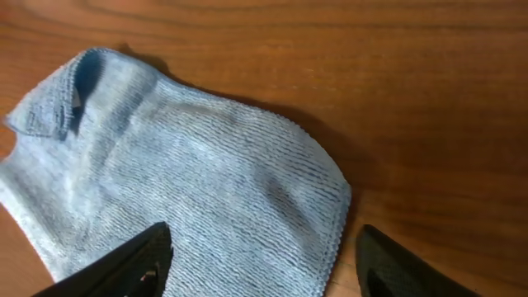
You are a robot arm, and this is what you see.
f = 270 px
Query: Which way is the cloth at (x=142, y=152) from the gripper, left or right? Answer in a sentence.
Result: In this image, the cloth at (x=142, y=152) sits on the gripper's left.
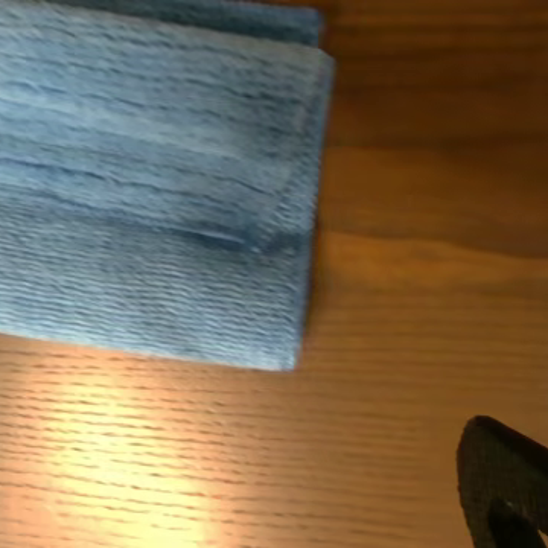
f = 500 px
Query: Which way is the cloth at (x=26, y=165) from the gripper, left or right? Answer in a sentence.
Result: In this image, the cloth at (x=26, y=165) sits on the gripper's left.
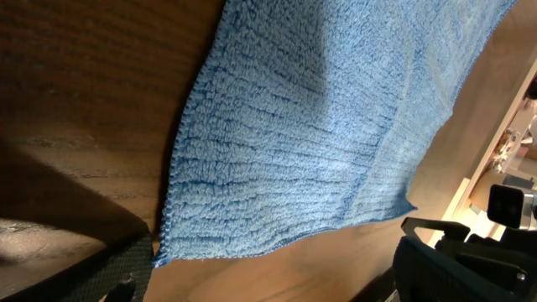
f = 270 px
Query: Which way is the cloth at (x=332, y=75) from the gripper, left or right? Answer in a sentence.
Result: In this image, the cloth at (x=332, y=75) sits on the gripper's right.
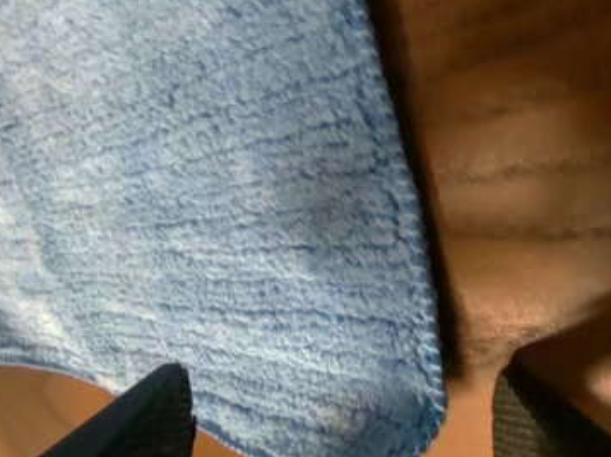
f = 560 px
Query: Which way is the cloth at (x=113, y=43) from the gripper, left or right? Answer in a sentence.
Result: In this image, the cloth at (x=113, y=43) sits on the gripper's left.
